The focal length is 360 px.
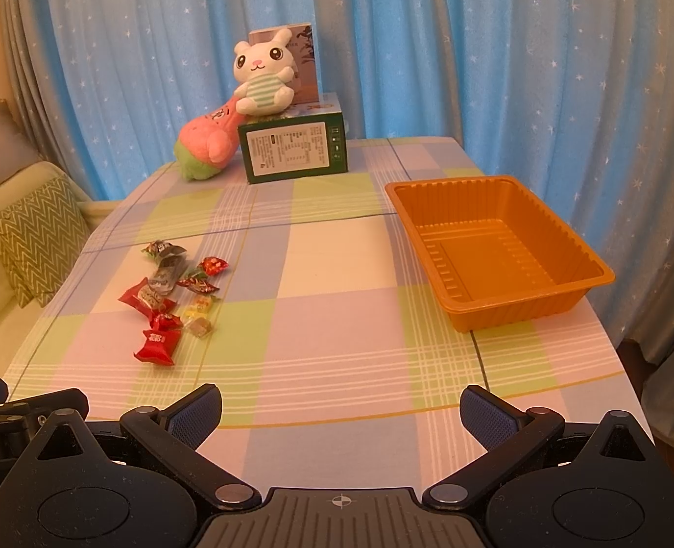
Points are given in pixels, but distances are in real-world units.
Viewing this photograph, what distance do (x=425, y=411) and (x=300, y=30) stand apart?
74.3cm

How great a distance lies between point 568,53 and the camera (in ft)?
2.205

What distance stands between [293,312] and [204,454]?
192mm

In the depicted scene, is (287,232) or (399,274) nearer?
(399,274)

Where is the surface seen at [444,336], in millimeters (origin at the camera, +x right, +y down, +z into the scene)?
(113, 64, 373)

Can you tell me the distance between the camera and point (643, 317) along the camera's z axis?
1.068 metres

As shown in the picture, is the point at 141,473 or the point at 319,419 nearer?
the point at 141,473

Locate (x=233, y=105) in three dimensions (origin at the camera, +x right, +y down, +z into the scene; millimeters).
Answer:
(-234, -386, 754)

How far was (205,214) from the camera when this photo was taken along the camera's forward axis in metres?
0.641

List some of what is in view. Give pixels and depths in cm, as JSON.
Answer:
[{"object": "empty orange tray", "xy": [499, 250], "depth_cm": 47.9}]

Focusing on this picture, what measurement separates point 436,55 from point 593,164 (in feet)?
1.790

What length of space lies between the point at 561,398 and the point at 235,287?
0.404m

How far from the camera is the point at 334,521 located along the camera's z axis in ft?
0.158

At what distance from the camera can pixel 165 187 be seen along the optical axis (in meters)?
0.778

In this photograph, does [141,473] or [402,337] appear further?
[402,337]

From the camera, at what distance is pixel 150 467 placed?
0.067 m

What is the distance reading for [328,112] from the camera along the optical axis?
2.138 feet

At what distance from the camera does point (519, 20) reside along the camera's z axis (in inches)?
26.50
